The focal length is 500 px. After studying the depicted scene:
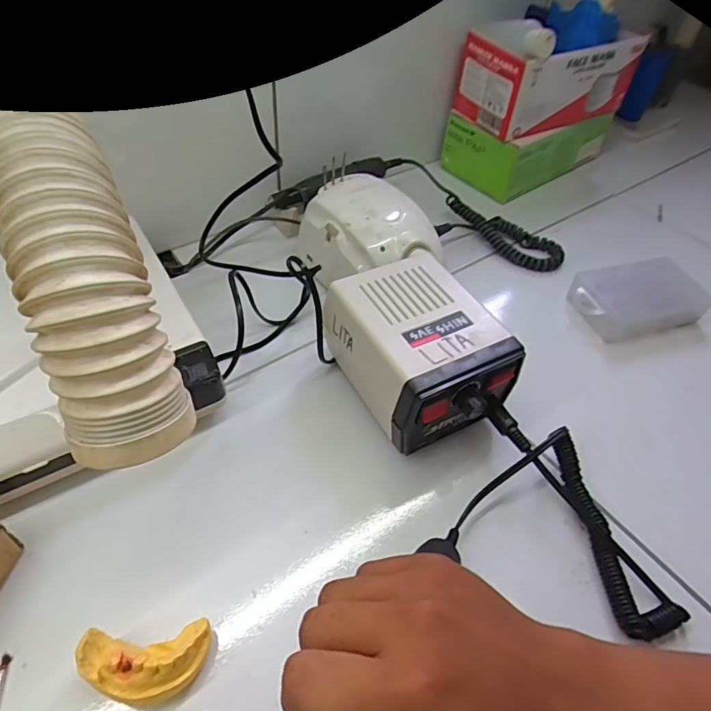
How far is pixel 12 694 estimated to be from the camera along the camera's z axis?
276 mm

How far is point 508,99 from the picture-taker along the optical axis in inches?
21.95

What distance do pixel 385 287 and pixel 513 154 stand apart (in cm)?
31.7

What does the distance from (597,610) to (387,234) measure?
1.076 feet

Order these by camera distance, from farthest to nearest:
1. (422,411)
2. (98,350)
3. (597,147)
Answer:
(597,147) > (422,411) > (98,350)

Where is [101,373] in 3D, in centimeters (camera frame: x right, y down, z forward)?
(-11.6, 0.8, 22.9)

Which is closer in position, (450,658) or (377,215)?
(450,658)

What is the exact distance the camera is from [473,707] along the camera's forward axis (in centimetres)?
18.6

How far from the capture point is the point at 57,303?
22.1cm

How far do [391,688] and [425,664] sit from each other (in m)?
0.015

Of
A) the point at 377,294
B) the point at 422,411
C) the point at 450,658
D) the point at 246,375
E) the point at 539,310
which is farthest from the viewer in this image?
the point at 539,310

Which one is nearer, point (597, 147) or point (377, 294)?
point (377, 294)

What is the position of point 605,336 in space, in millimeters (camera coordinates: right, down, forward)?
(240, -18, 482)

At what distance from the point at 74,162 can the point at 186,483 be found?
0.225 meters

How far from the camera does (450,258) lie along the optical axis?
0.577 metres

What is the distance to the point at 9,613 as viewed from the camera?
30.0 centimetres

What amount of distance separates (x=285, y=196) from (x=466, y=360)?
1.012ft

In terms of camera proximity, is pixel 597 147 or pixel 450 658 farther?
pixel 597 147

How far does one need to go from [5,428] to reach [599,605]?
0.390 metres

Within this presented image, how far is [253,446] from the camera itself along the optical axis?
0.389 metres

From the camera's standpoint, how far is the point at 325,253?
0.481 meters

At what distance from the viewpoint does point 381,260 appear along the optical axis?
449mm

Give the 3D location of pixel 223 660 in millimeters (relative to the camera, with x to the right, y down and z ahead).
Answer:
(-78, 180, 296)
